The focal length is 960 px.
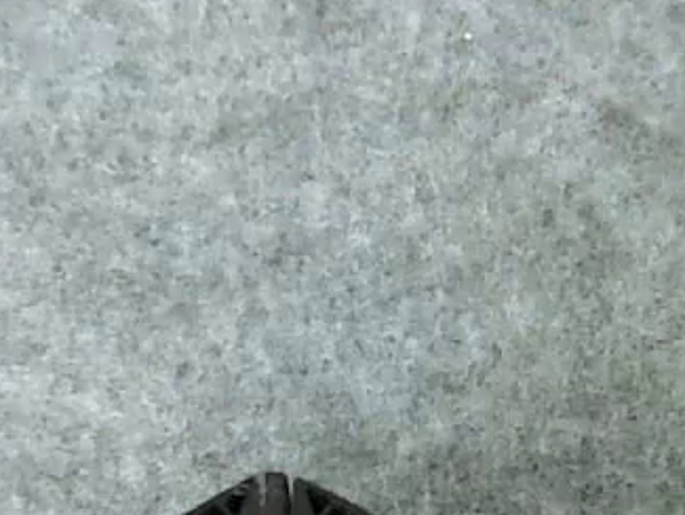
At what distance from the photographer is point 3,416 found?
137mm

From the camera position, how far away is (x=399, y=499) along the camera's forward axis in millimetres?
132

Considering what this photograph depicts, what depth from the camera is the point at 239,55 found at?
0.14 m

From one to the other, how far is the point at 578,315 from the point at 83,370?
0.07 m

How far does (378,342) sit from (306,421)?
15 mm

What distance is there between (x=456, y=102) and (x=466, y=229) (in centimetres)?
1.9

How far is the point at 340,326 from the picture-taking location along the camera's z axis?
0.447 ft

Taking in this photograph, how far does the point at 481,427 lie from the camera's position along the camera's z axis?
0.436ft

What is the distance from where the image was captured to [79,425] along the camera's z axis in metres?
0.14

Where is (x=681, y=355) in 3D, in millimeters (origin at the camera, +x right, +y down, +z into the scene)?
(47, 14, 134)

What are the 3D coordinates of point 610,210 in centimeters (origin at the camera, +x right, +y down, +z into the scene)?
(3.8, -0.7, 13.8)

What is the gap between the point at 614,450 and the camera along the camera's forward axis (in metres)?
0.13

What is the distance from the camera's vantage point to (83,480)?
0.441 feet

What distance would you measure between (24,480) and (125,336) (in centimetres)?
2.5

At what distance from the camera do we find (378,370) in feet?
0.44

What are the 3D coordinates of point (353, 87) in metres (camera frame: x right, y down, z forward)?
(0.001, -0.024, 0.142)

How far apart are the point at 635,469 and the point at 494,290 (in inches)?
1.24

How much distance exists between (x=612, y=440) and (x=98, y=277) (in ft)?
0.25
